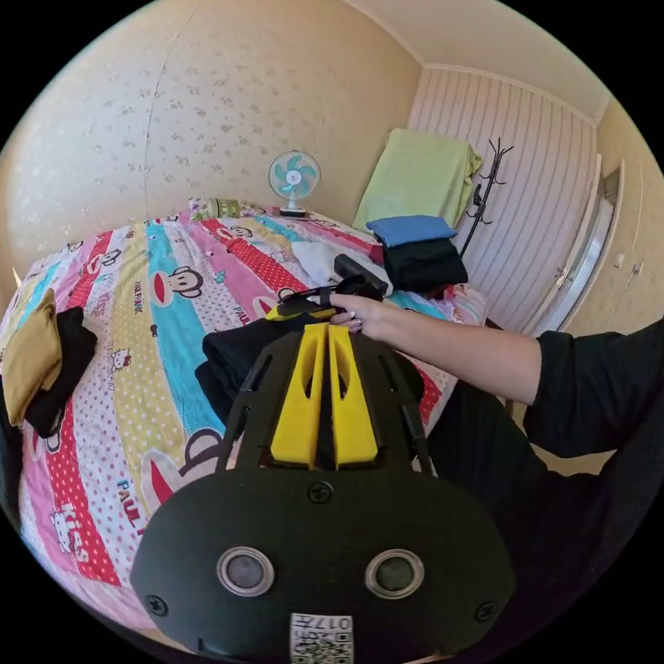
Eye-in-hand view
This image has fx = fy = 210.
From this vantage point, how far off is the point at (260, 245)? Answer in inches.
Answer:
I'd estimate 33.2 in.
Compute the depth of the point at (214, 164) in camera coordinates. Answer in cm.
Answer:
About 100.0 cm.
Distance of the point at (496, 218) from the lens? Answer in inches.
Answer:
Maybe 61.2 in.
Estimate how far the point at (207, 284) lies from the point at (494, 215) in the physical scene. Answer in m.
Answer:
They're about 2.526 m apart.
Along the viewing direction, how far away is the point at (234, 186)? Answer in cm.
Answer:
Maybe 121.2 cm.
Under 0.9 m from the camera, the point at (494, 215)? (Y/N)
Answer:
N
